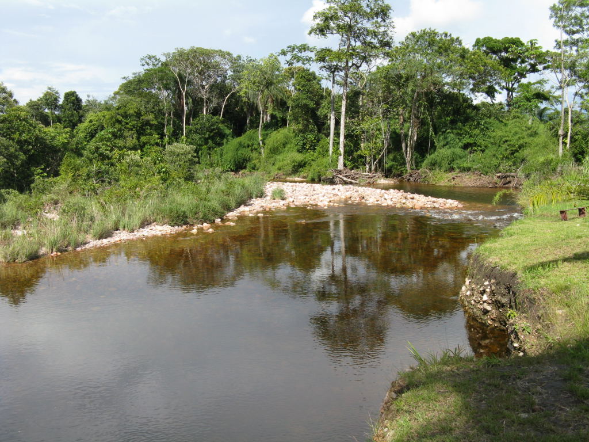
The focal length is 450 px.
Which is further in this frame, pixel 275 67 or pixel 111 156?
pixel 275 67

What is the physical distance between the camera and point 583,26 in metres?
22.2

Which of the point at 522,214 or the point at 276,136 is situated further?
the point at 276,136

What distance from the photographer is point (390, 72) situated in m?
30.5

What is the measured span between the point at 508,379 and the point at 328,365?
2.16 metres

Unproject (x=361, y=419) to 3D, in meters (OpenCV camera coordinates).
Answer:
(0.63, 1.88, 4.29)

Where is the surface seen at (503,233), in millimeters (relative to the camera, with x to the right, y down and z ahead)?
(4333, 256, 9375)

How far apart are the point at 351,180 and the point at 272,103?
19.1 m

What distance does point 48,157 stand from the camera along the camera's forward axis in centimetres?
1953

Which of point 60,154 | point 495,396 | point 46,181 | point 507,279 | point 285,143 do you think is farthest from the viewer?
point 285,143

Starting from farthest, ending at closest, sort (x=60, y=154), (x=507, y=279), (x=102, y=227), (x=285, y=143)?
(x=285, y=143), (x=60, y=154), (x=102, y=227), (x=507, y=279)

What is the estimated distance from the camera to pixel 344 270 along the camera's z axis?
30.6ft

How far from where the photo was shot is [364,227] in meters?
13.8

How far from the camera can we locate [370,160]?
1271 inches

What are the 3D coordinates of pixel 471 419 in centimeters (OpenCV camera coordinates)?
(126, 141, 320)

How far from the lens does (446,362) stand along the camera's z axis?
173 inches

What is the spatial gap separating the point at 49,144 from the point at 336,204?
41.0 ft

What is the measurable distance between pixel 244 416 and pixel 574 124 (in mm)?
29311

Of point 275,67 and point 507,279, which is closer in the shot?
point 507,279

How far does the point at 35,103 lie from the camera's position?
5303cm

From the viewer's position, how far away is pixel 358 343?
19.3 ft

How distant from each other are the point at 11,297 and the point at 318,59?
2655 centimetres

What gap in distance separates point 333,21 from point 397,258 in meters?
23.1
